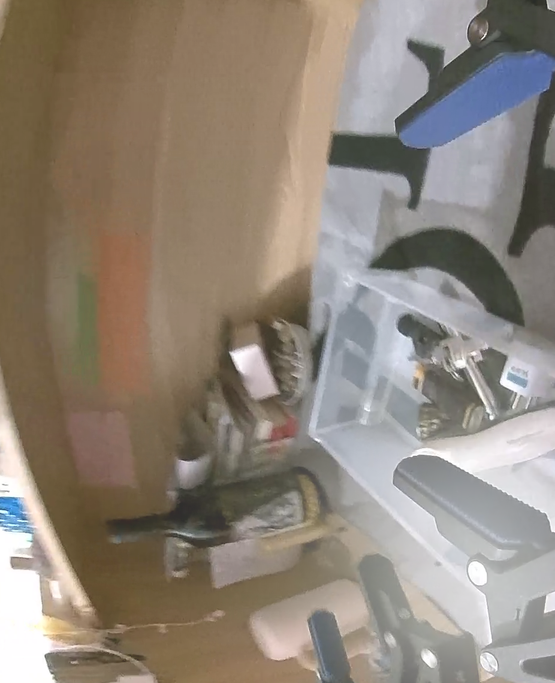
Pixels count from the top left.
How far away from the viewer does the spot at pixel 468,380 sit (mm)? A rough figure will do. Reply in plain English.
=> The z-distance from the camera to the spot at pixel 468,380 is 276mm.
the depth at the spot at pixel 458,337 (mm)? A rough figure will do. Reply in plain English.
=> In camera coordinates, the spot at pixel 458,337 has a depth of 281mm.
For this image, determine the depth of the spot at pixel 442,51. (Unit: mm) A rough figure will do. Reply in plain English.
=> From the viewpoint of this photo, the spot at pixel 442,51 is 245mm away.
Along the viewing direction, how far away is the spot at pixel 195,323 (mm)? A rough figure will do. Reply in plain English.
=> Measured from the camera, the spot at pixel 195,323 is 475mm away.
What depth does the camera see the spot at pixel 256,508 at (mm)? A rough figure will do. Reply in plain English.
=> Seen from the camera, the spot at pixel 256,508 lies at a depth of 401mm.
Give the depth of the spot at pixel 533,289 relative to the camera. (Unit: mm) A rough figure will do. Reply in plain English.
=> Relative to the camera, the spot at pixel 533,289 sits at a depth of 226mm.
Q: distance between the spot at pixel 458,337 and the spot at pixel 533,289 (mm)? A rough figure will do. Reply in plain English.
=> The distance from the spot at pixel 458,337 to the spot at pixel 533,289 is 77mm.
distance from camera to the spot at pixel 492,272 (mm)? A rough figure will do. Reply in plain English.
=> From the viewpoint of this photo, the spot at pixel 492,272 is 256mm away.
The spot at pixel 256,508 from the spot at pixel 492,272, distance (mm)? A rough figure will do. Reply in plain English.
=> Measured point to point, the spot at pixel 256,508 and the spot at pixel 492,272 are 351mm apart.
